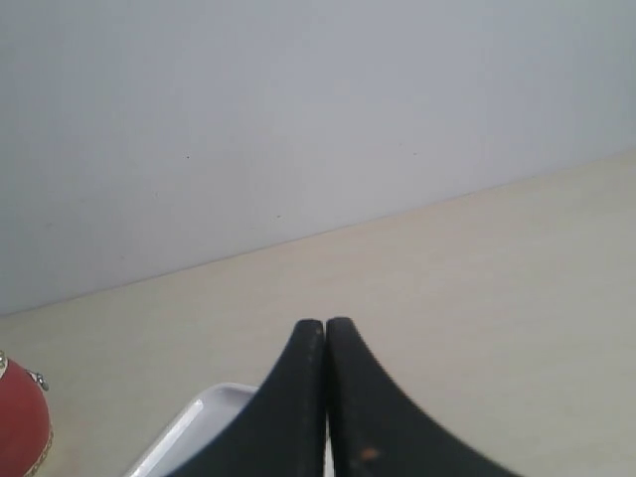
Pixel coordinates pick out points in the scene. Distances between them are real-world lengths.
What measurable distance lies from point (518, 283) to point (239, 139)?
376 mm

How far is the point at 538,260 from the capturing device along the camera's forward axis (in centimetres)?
49.7

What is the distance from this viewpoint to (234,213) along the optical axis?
0.689 m

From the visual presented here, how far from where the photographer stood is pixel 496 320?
17.17 inches

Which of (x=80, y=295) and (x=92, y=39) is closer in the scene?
(x=92, y=39)

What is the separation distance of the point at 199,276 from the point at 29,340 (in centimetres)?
24.2

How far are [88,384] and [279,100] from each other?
393 millimetres

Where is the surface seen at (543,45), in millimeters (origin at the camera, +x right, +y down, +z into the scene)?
(271, -209, 592)

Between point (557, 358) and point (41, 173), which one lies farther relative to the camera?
point (41, 173)

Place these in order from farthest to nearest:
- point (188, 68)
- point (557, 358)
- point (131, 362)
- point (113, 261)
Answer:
point (113, 261), point (188, 68), point (131, 362), point (557, 358)

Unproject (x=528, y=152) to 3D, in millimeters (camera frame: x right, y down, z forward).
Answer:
(280, -89, 653)

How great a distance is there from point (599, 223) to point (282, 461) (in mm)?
557

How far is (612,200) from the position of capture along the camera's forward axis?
0.561 metres

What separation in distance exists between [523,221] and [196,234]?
1.421ft

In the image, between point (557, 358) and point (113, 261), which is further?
point (113, 261)

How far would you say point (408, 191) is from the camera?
2.217ft

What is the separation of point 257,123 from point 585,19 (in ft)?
1.344

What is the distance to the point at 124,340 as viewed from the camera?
59.8 cm

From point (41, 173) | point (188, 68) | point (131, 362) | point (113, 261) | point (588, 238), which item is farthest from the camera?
point (113, 261)

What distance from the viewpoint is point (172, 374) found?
0.506 meters

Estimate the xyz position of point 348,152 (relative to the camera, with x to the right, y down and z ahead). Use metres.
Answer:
(0.042, -0.089, 0.649)

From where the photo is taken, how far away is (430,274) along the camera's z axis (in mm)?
531

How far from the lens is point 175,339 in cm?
56.7
